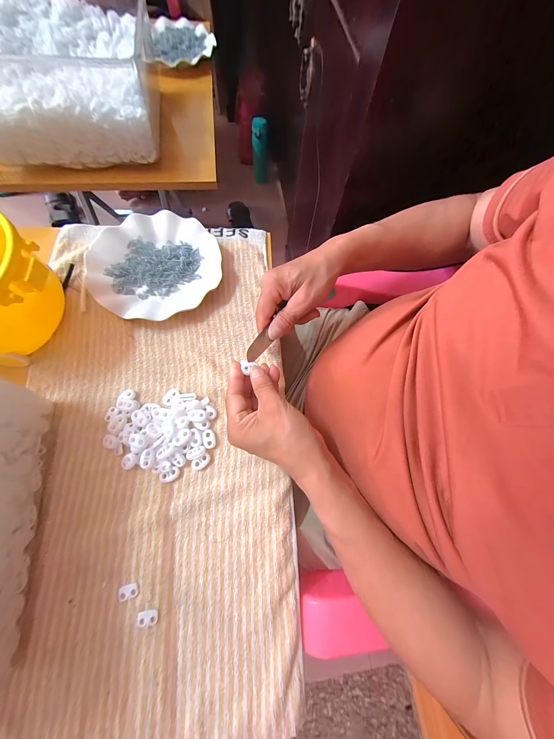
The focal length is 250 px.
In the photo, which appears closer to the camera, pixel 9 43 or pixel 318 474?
pixel 318 474

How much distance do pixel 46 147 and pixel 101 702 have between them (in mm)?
717

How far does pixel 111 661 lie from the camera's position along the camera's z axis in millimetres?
241

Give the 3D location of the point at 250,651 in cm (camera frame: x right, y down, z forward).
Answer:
(-2.6, 27.8, 24.7)

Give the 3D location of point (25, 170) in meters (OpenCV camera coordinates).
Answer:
(-0.430, -0.339, 0.428)

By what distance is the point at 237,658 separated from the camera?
24.5cm

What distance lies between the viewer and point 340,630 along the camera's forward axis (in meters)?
0.26

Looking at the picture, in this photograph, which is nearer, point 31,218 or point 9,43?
point 9,43

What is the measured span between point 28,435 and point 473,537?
41.6 cm

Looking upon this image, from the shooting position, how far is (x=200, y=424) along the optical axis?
307mm

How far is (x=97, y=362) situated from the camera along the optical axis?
0.33m

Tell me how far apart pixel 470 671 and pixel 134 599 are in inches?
11.87

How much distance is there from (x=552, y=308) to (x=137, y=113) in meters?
0.57

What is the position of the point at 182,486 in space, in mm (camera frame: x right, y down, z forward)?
(-109, 135, 290)

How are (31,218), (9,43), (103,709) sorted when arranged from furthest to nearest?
(31,218)
(9,43)
(103,709)

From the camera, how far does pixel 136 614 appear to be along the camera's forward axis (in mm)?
250

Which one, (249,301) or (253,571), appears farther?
(249,301)

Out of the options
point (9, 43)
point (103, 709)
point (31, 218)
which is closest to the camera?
point (103, 709)

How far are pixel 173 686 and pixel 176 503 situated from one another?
0.16 m

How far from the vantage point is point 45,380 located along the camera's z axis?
31.9 cm

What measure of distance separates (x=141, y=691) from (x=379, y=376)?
377 millimetres

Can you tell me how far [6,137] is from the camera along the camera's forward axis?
38.2 centimetres

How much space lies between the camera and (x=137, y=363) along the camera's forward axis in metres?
0.33
